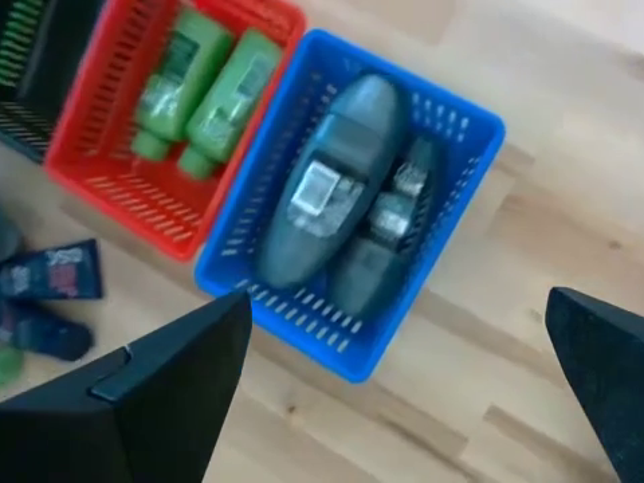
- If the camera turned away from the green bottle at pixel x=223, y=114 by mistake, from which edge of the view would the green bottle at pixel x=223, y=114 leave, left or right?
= left
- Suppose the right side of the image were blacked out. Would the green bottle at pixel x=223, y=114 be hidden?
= no
